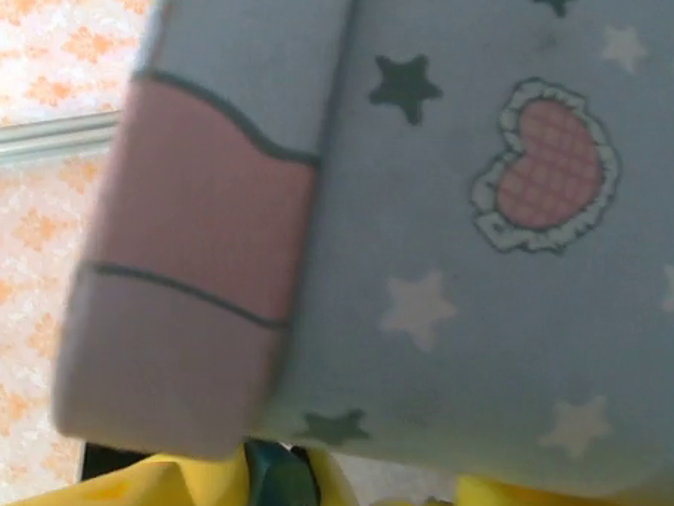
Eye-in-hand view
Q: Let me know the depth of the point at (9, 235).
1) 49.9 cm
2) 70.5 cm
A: 2
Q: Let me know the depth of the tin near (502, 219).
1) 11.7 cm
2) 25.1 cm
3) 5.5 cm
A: 3
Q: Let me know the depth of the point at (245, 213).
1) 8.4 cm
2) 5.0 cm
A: 2
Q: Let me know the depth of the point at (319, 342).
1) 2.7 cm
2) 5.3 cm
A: 2
